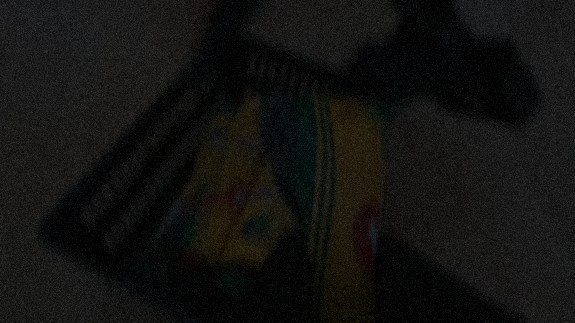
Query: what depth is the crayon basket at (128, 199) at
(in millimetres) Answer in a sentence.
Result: In this image, the depth of the crayon basket at (128, 199) is roughly 213mm.
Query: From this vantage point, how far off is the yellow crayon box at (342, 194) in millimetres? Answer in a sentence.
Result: The camera's distance to the yellow crayon box at (342, 194) comes out to 91mm.
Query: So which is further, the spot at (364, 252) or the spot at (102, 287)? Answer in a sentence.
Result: Between the spot at (102, 287) and the spot at (364, 252), the one that lies farther from the camera is the spot at (102, 287).
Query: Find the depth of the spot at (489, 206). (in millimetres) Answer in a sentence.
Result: The camera sees the spot at (489, 206) at a depth of 265mm.
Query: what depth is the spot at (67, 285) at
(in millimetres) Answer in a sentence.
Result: From the viewpoint of this photo, the spot at (67, 285) is 217mm away.
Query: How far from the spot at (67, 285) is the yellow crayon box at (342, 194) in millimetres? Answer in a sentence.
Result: The segment joining the yellow crayon box at (342, 194) and the spot at (67, 285) has a length of 182mm.
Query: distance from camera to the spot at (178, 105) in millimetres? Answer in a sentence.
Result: The distance from the camera to the spot at (178, 105) is 236mm.
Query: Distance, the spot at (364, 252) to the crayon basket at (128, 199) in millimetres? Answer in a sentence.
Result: The straight-line distance between the spot at (364, 252) and the crayon basket at (128, 199) is 155mm.
